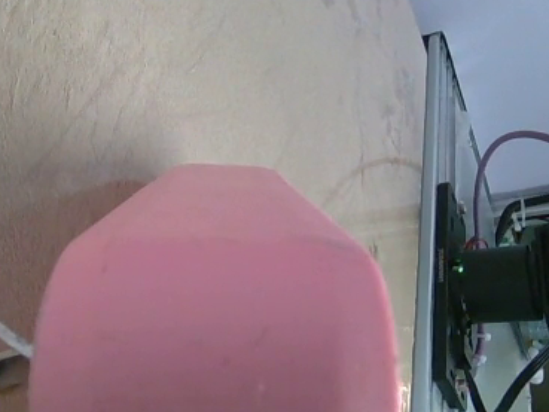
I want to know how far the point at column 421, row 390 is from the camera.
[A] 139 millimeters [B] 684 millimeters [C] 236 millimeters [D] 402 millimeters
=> D
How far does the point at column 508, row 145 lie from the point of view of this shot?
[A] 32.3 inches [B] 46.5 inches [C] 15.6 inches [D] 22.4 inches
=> A
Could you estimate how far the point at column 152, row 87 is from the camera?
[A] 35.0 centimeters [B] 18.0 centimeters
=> B
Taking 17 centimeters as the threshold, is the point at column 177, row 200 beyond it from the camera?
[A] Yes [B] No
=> B
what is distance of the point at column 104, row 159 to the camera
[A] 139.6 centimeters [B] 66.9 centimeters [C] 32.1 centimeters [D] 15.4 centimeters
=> D
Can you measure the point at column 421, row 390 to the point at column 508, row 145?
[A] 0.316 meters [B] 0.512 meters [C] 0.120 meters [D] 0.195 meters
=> B
